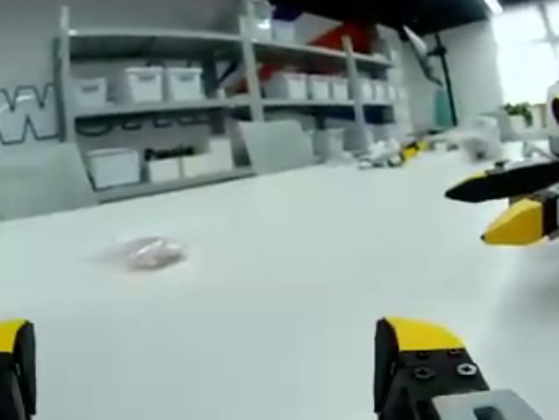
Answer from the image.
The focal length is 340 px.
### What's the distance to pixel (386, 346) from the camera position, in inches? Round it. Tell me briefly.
Approximately 4 inches.

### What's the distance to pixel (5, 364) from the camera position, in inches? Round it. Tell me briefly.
Approximately 3 inches.

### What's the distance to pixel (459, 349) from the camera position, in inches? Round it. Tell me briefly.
Approximately 4 inches.

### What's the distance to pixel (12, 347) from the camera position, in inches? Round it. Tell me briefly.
Approximately 3 inches.

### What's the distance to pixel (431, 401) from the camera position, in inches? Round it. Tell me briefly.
Approximately 3 inches.

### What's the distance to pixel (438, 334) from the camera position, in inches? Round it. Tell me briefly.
Approximately 4 inches.

